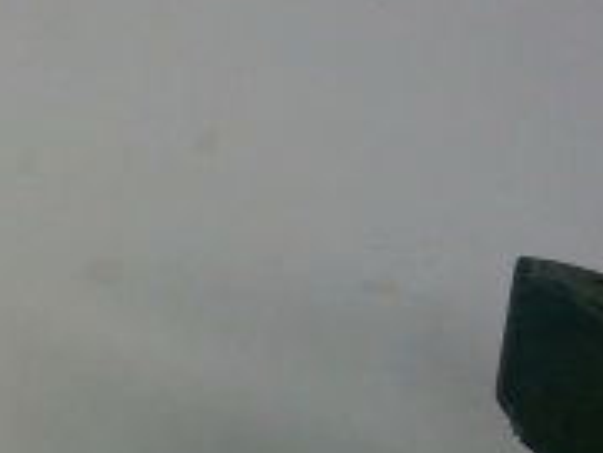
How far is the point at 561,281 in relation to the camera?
0.092 m

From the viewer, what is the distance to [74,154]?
182 mm

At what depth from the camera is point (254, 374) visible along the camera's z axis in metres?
0.135

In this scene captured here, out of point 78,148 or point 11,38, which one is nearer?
point 78,148

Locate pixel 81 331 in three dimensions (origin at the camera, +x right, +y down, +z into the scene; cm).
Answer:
(-4.6, 2.2, 14.5)

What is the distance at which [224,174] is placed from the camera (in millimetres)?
171

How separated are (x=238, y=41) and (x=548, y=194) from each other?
0.093 meters

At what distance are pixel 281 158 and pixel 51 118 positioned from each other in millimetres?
68

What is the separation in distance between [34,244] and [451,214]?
9.2 cm

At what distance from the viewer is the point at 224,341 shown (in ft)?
0.462

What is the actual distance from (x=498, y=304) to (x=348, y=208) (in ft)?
0.121

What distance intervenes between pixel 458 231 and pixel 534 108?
0.040 metres

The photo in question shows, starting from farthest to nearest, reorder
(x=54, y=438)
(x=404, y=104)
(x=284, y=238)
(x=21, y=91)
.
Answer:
1. (x=21, y=91)
2. (x=404, y=104)
3. (x=284, y=238)
4. (x=54, y=438)

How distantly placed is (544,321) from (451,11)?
12.7 centimetres

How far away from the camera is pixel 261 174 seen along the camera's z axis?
0.169 m

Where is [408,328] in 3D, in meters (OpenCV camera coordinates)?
(0.019, 0.019, 0.140)

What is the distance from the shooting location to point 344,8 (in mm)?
208

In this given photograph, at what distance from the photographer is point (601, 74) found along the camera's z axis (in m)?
0.179

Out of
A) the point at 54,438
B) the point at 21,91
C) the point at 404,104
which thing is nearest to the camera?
the point at 54,438

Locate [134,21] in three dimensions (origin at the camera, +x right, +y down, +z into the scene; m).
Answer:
(-0.051, -0.063, 0.218)

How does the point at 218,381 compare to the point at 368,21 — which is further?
the point at 368,21

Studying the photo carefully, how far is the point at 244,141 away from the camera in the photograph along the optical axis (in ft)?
0.582
